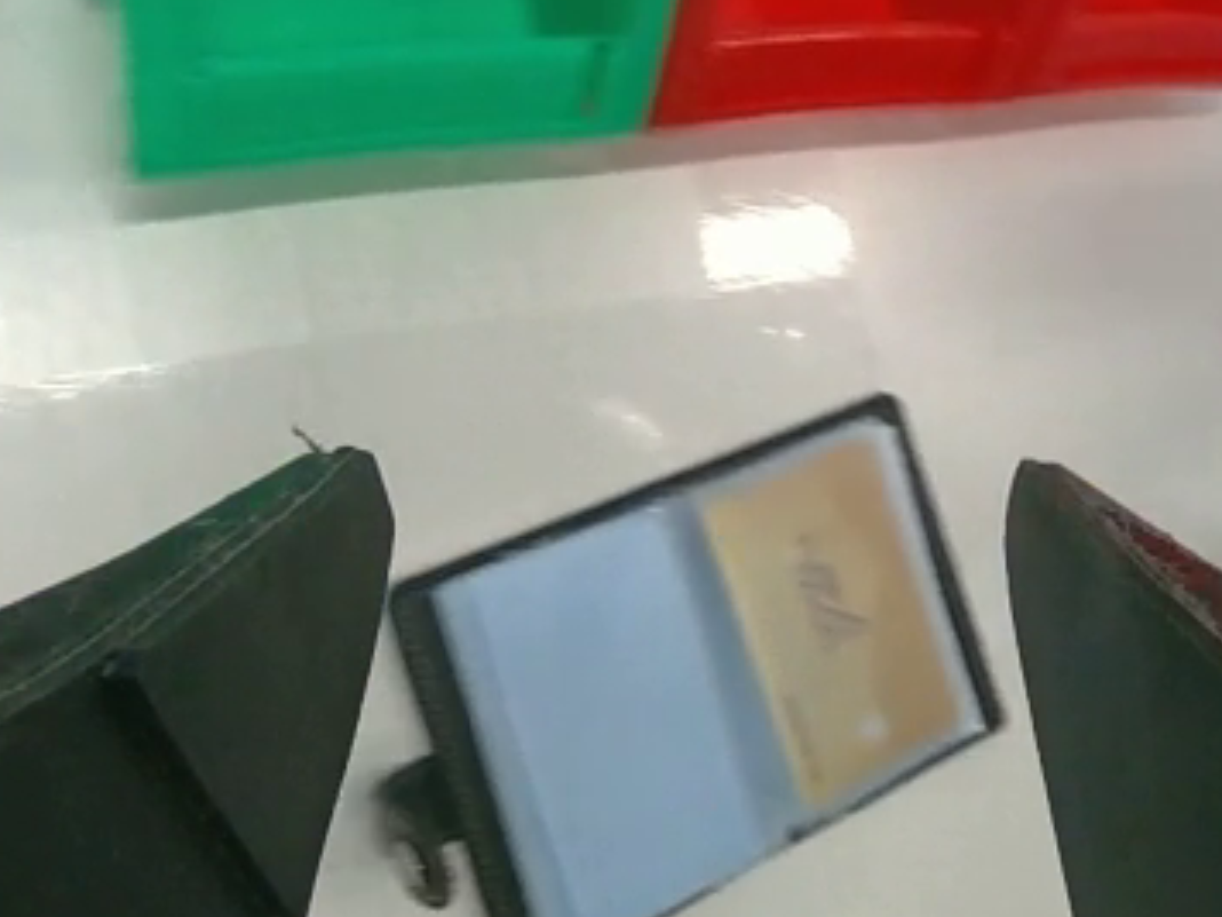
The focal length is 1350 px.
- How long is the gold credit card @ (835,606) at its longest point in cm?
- 9.0 cm
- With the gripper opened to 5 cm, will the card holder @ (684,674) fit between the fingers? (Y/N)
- N
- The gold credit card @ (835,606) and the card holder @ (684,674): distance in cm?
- 4.8 cm
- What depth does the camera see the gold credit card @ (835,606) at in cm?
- 36.7 cm
